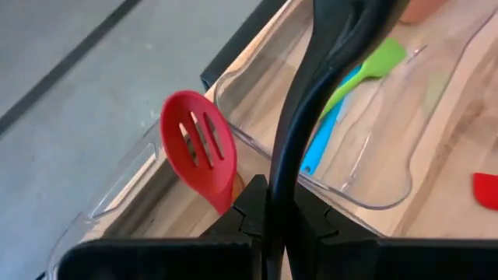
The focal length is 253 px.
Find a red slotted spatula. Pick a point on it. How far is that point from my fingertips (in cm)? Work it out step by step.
Where the fingertips would meet: pixel (274, 186), depth ≈ 11.0 cm
Red slotted spatula: pixel (198, 152), depth ≈ 20.6 cm
Forward = object depth - fingertip depth = 20.6 - 11.0 = 9.6 cm
Right of the fingertips ≈ -5.3 cm
Down from the fingertips ≈ -1.1 cm
Straight-line distance = √(forward² + right² + down²) = √(9.6² + (-5.3)² + (-1.1)²) = 11.0 cm
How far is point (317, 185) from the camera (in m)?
0.290
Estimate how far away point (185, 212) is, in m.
0.286
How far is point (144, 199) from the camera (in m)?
0.279
